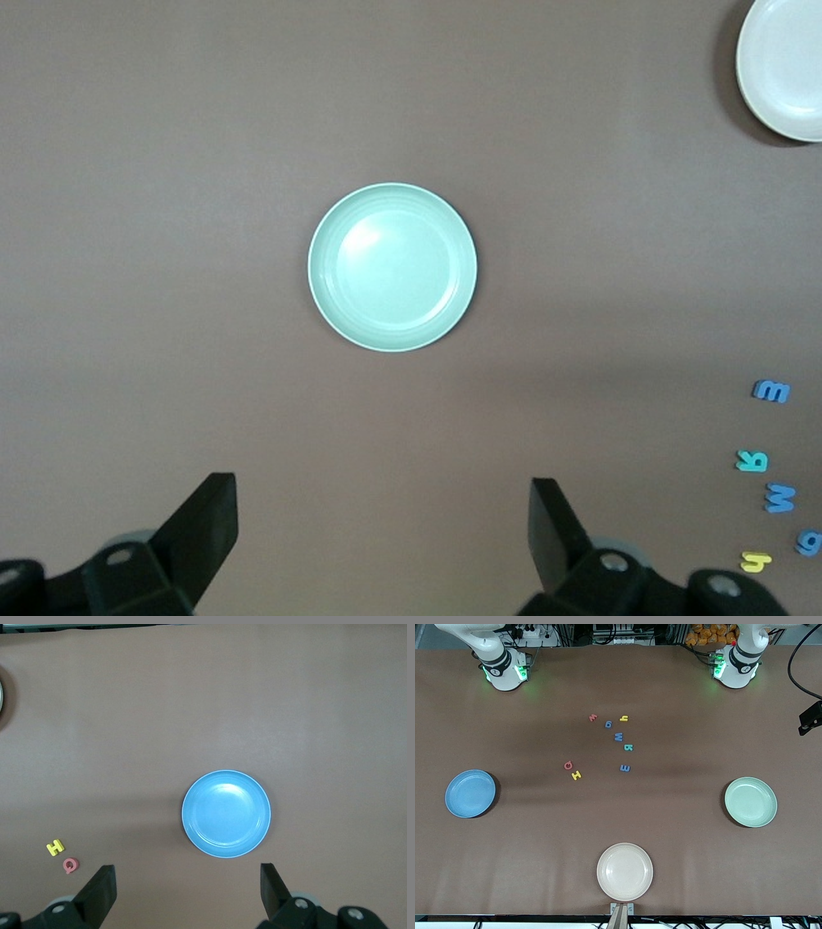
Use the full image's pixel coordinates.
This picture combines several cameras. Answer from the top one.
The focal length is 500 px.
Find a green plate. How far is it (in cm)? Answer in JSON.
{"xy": [392, 267], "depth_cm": 60.8}
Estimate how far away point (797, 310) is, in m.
0.621
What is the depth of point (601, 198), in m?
0.603
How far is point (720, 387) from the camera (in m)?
0.633
